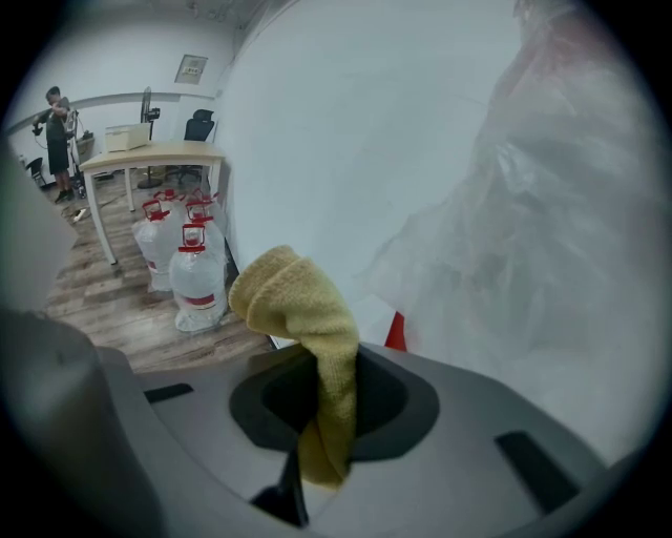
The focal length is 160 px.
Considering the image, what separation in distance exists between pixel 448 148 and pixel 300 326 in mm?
277

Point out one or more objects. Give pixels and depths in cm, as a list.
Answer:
- yellow cloth (299, 305): 8.5 cm

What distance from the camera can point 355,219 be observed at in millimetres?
318

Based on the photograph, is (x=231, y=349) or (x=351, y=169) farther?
(x=231, y=349)

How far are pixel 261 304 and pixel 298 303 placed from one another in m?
0.02

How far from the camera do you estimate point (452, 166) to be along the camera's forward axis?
171 millimetres

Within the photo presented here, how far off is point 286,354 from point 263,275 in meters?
0.05

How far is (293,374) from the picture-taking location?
70mm

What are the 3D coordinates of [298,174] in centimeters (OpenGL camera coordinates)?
(-11.5, 26.6, -42.0)

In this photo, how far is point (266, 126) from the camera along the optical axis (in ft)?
1.69

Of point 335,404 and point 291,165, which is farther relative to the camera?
point 291,165

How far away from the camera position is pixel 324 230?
38.3 cm

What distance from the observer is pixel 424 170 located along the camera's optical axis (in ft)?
0.65

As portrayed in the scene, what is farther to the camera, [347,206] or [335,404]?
[347,206]

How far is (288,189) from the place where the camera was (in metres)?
0.46

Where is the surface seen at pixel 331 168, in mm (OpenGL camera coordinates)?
(-16, 228, -338)

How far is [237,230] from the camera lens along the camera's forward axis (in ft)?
2.85

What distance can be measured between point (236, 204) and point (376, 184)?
35.93 inches
